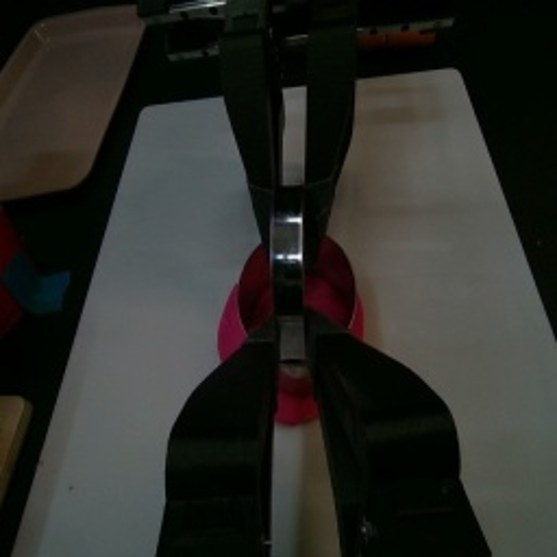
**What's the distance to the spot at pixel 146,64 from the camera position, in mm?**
That's 305 mm.

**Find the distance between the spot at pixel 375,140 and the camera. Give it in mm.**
Roughly 237 mm.

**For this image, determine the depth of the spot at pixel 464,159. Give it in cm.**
Estimated at 22.3 cm.

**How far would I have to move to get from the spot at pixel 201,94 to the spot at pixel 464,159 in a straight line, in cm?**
~20.4 cm

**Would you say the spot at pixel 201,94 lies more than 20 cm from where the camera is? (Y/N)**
Y

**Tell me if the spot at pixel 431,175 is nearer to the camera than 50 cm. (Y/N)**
Y

